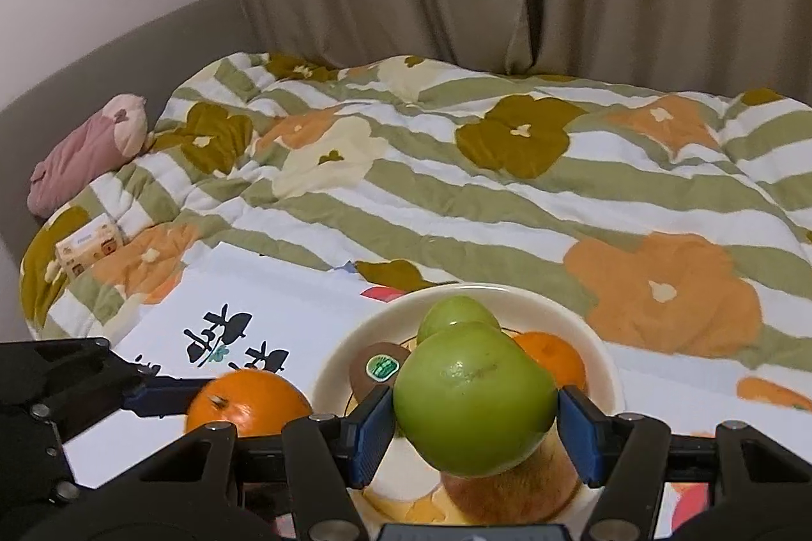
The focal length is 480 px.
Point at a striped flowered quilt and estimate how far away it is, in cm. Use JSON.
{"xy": [529, 169], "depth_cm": 84.0}
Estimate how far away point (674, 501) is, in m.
0.246
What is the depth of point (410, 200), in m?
0.836
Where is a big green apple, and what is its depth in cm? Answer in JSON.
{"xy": [475, 400], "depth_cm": 12.6}
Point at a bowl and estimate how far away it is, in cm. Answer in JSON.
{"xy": [603, 356], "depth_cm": 29.3}
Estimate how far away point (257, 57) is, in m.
1.294
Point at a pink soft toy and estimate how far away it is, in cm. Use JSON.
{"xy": [92, 150], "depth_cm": 85.6}
